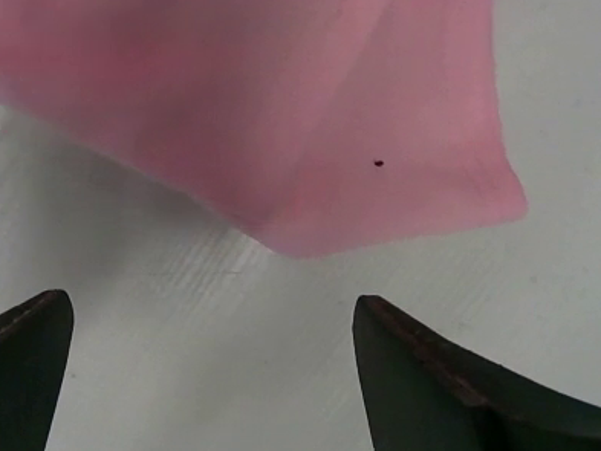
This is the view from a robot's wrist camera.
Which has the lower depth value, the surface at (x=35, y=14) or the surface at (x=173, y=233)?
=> the surface at (x=35, y=14)
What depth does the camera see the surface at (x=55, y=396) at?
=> roughly 135 mm
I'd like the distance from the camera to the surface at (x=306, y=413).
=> roughly 239 mm
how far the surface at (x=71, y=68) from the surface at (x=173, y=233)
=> roughly 62 mm
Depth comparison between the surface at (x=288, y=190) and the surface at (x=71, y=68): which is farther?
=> the surface at (x=288, y=190)
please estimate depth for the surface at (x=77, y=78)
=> roughly 172 mm
